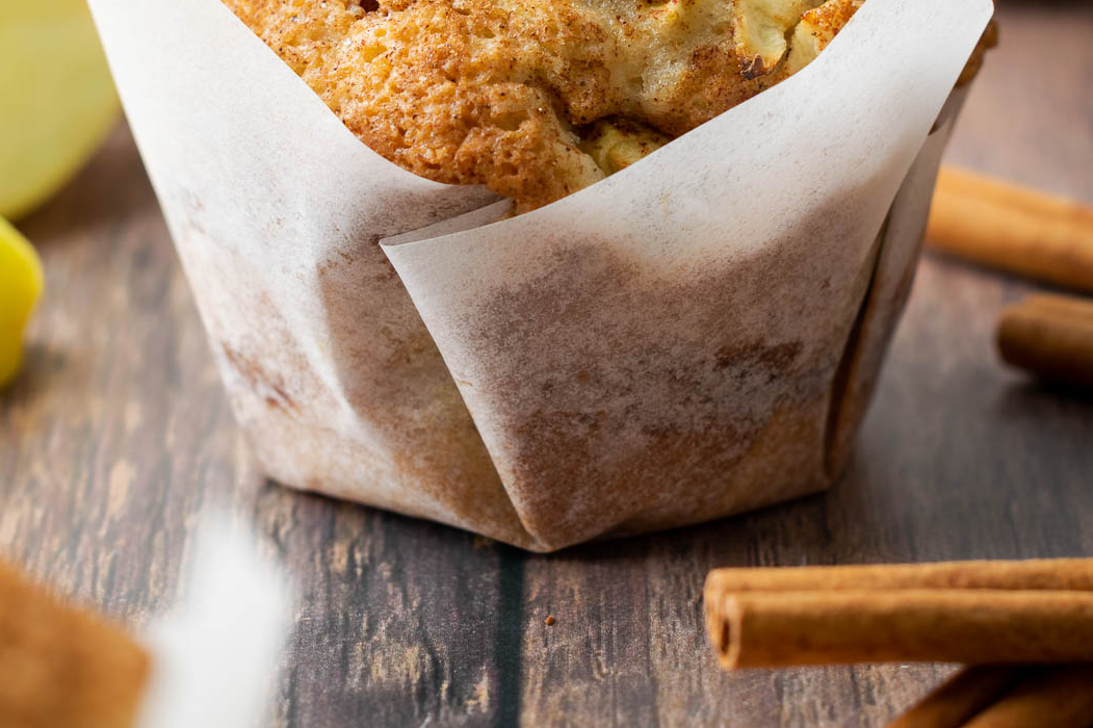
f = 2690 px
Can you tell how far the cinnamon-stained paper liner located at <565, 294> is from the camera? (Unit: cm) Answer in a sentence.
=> The cinnamon-stained paper liner located at <565, 294> sits about 22.7 cm away.
